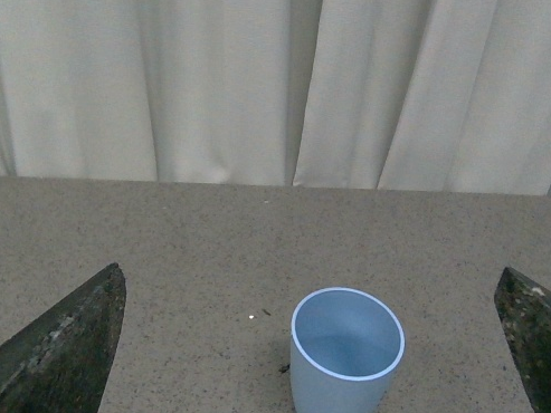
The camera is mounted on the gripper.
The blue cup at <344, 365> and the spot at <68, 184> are 46.3cm apart.
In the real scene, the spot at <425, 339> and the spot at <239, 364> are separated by 18.3cm, point to point.
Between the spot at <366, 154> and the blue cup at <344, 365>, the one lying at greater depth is the spot at <366, 154>.
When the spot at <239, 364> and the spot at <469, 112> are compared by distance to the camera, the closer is the spot at <239, 364>.
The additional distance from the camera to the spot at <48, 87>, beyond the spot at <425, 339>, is 12.6cm.
